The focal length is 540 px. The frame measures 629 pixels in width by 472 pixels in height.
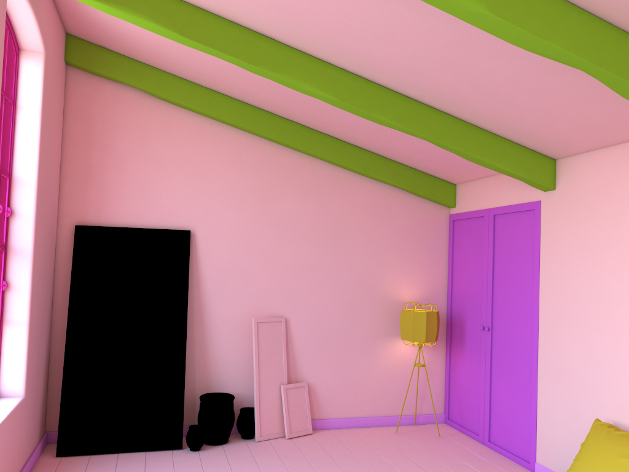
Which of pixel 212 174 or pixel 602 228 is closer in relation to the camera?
pixel 602 228

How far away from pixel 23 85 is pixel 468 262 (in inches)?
192

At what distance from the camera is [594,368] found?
177 inches

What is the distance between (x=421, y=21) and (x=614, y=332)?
284cm

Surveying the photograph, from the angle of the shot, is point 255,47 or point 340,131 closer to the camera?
point 255,47

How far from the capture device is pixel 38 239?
468 centimetres

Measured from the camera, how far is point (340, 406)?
20.8 ft

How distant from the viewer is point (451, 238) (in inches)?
265

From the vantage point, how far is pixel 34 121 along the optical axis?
180 inches

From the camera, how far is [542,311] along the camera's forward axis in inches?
202

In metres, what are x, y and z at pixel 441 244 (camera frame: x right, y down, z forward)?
(1.59, 0.02, 6.78)

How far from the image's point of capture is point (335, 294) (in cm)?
636

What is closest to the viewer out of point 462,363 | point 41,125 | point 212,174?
point 41,125

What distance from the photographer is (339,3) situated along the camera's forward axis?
3.55 metres

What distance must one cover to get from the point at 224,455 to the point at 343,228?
2775 millimetres

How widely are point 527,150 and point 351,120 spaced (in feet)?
5.71

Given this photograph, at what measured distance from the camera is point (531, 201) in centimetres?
535

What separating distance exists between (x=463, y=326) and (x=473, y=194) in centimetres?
155

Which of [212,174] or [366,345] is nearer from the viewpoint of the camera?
[212,174]

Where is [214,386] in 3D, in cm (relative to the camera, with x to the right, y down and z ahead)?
(-109, 157, 594)

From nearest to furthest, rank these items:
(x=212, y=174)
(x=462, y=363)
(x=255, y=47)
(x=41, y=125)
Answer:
1. (x=255, y=47)
2. (x=41, y=125)
3. (x=212, y=174)
4. (x=462, y=363)

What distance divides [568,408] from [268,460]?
277 cm

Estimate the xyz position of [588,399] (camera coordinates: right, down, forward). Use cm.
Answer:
(228, 131, 454)
